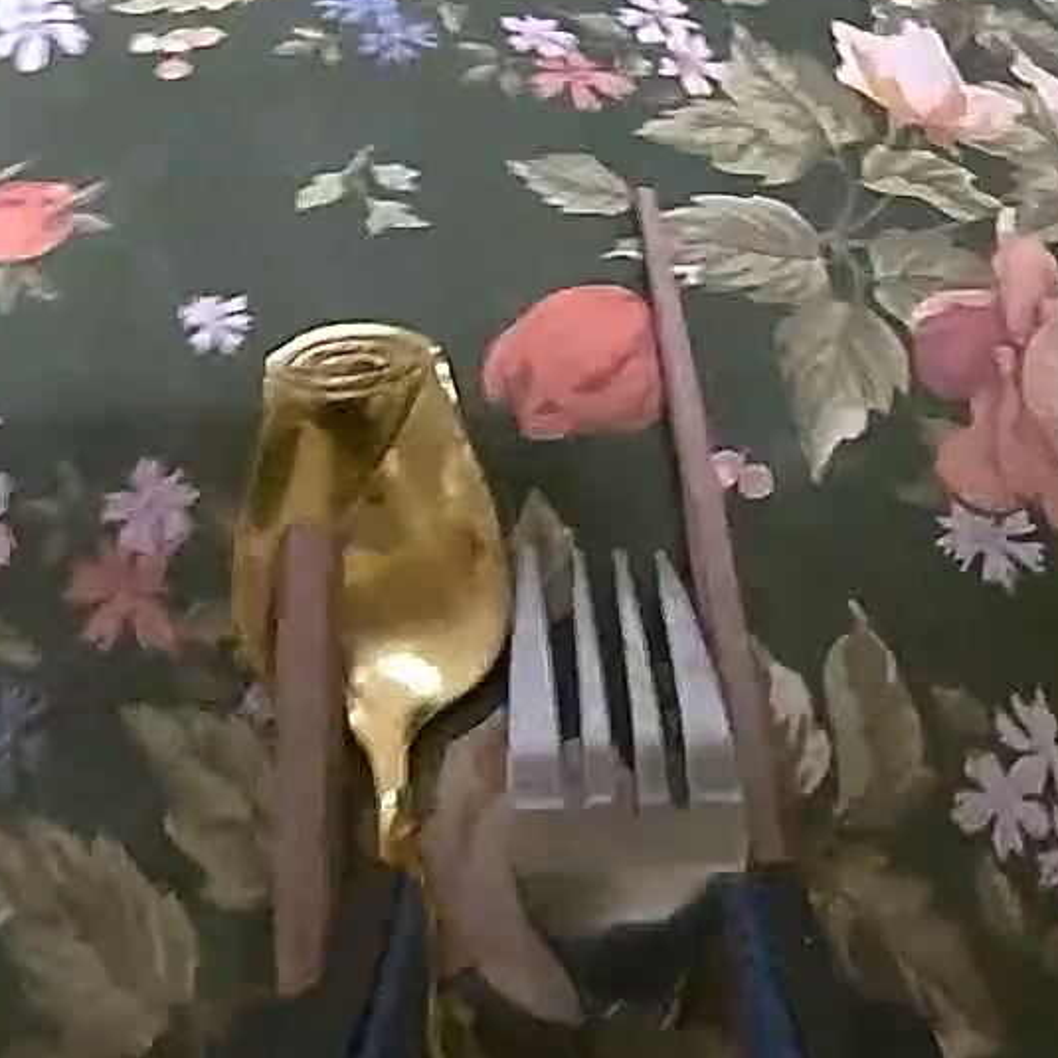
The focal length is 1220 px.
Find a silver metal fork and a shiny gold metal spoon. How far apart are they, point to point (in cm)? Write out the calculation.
Silver metal fork: at (629, 817), depth ≈ 13.6 cm
Shiny gold metal spoon: at (364, 451), depth ≈ 14.2 cm
Offset in the image plane ≈ 5.2 cm
Depth offset = 14.2 − 13.6 = 0.6 cm
Total distance = √(offset in the image plane² + depth offset²) = √(5.2² + 0.6²) = 5.2 cm
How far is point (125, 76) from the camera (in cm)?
17.8
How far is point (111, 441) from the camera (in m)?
0.152
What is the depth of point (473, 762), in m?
0.142
